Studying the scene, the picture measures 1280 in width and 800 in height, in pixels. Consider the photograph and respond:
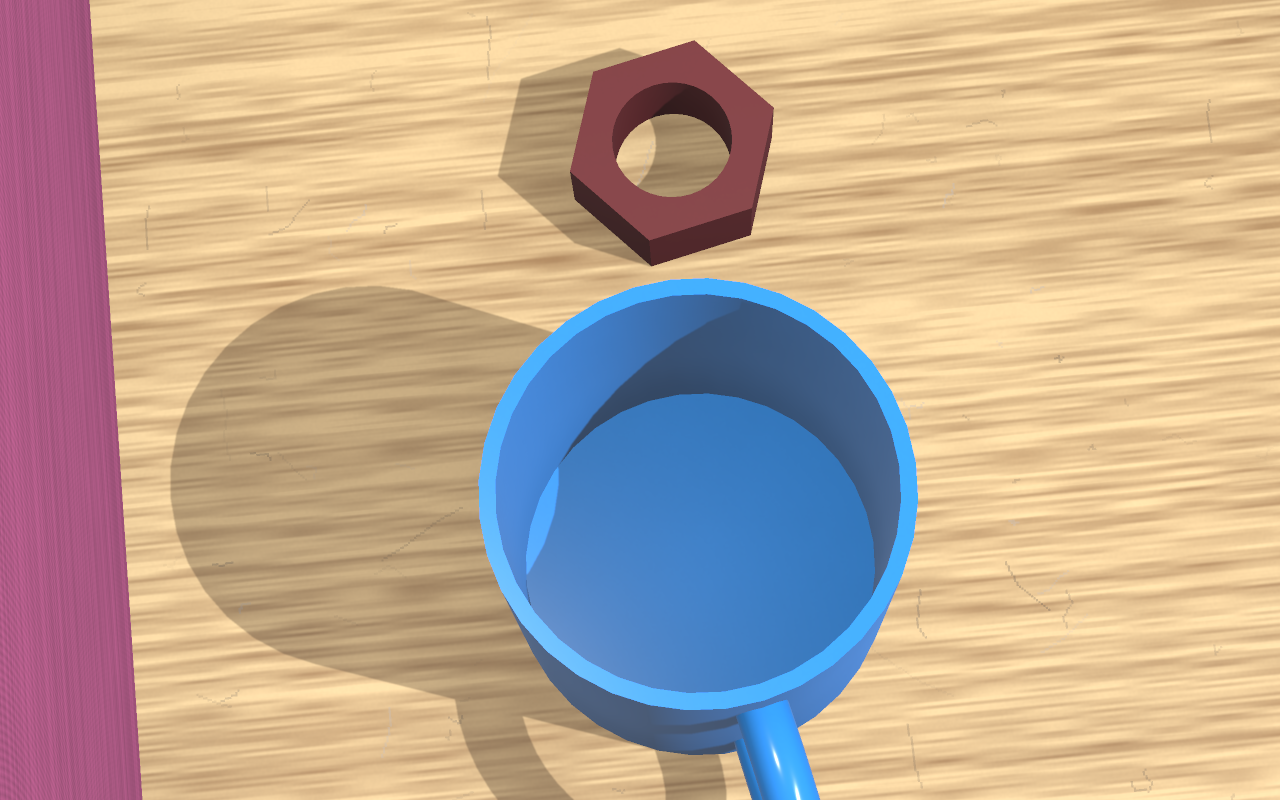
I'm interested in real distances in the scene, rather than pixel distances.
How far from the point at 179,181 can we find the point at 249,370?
0.045 m

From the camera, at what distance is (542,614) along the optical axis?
22.08 inches

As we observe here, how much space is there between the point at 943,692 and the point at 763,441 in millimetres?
64

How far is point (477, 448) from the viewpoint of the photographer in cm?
57.3

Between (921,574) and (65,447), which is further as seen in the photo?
(921,574)

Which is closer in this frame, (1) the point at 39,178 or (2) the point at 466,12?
(1) the point at 39,178

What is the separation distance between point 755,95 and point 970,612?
116mm

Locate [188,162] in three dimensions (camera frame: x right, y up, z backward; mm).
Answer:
(-97, 51, -589)

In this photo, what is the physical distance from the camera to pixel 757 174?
0.563m

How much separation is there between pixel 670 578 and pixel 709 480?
22mm

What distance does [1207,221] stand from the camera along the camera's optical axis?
58.0 centimetres

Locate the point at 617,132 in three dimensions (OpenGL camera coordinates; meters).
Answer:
(-0.005, 0.056, -0.575)

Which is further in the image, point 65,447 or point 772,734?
point 65,447

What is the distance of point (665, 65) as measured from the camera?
56.9cm

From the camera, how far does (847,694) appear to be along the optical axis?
1.836 ft

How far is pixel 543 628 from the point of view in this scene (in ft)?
1.571

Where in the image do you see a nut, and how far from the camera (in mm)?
(652, 96), 574 mm

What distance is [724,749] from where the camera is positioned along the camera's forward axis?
54.8 cm
